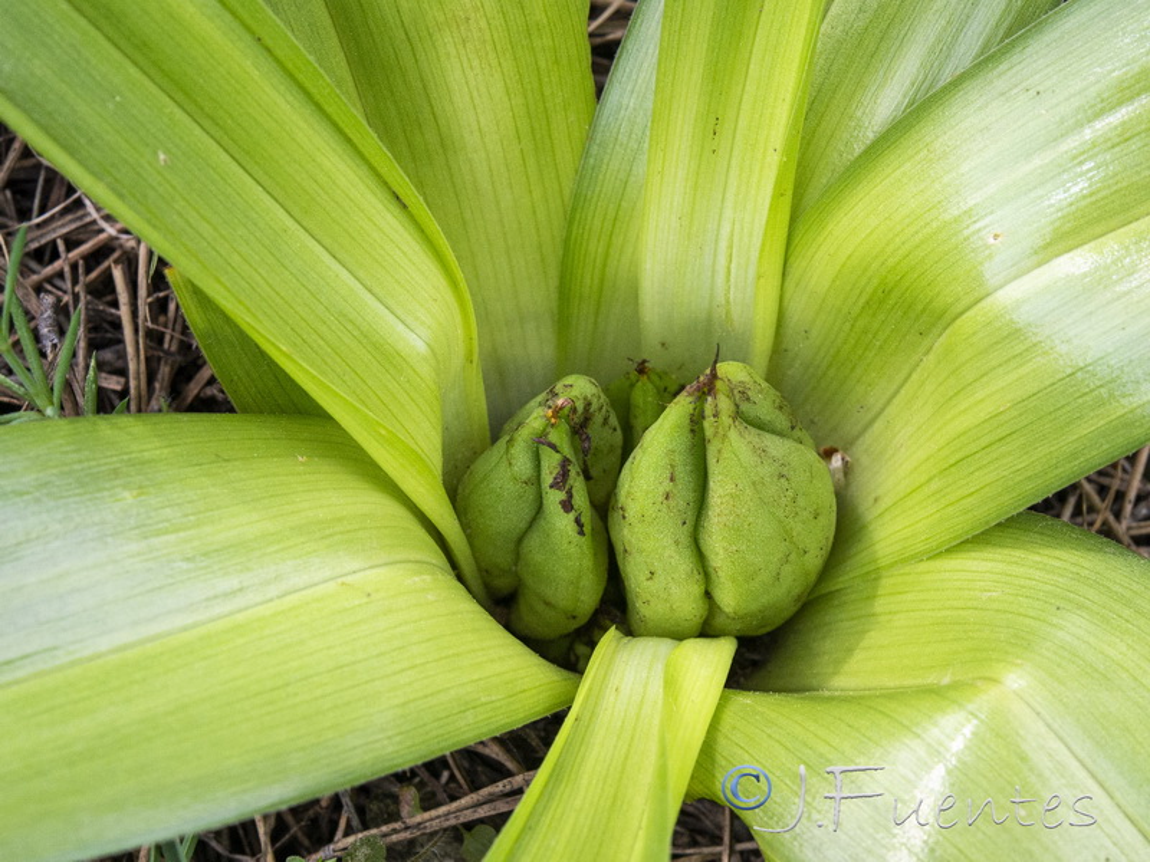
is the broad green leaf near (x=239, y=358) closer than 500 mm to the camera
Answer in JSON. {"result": true}
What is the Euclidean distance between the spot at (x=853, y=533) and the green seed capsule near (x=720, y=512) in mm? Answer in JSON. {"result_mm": 35}
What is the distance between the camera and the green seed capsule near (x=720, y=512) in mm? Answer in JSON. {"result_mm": 218}
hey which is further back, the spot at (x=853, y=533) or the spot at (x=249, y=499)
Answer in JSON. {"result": "spot at (x=853, y=533)"}
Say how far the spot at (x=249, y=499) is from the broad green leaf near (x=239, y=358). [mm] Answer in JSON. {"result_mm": 41}
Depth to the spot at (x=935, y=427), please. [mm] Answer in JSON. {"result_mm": 230}
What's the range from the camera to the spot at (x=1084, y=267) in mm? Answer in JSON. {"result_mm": 215}
